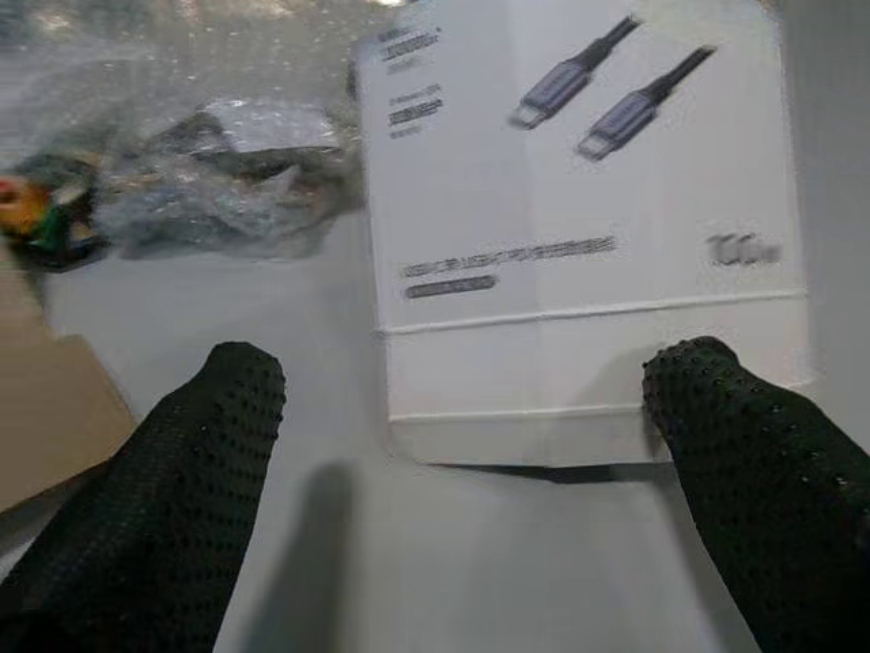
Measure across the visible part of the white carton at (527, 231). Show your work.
Real span ≈ 9.3 cm
Endpoints: (374, 244), (795, 209)
Apparent span = √((795 − 374)² + (244 − 209)²) = 422 px
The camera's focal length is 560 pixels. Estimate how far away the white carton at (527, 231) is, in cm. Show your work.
Depth = focal length × real span / apparent span = 560 × 9.3 / 422 = 12.3 cm
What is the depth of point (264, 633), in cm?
10.0
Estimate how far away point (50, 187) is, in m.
0.216
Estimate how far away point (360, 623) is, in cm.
10.0
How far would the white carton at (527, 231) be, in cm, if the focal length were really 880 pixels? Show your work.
Depth = focal length × real span / apparent span = 880 × 9.3 / 422 = 19.4 cm
